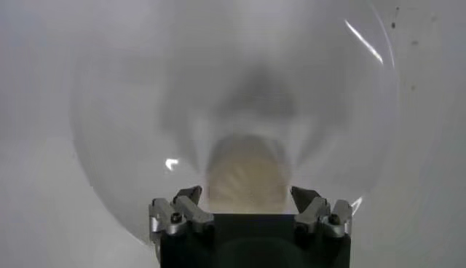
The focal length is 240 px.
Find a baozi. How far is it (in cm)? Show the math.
Location: (247, 170)
Opposite edges: (206, 174), (289, 174)
Span in the image = 289 - 206 = 83 px
Actual span ≈ 8.8 cm
Depth = focal length × actual span / span in the image = 240 × 8.8 / 83 = 25.4 cm
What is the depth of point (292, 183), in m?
0.255
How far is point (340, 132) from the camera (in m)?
0.254
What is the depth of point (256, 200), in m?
0.249
